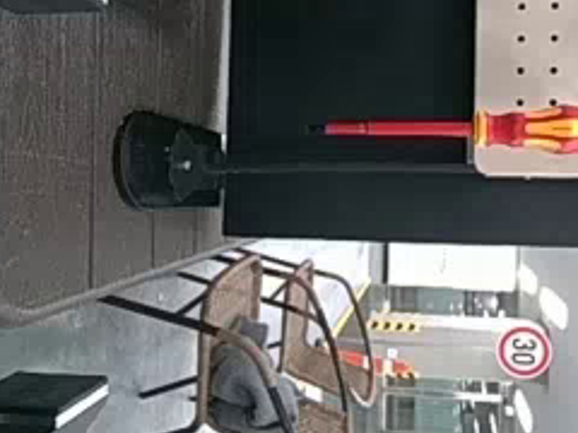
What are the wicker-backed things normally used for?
Sitting on
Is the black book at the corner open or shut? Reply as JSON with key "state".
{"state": "shut"}
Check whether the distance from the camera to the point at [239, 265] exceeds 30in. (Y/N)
Y
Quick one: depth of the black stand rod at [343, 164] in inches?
19.8in
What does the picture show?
A sideways view of a red and yellow screwdriver on a pegboard held by a black stand on a dark wooden tabletop, with wicker chairs and a round 30 sign in the background.
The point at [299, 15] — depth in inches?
21.6in
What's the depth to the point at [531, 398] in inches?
169.1in
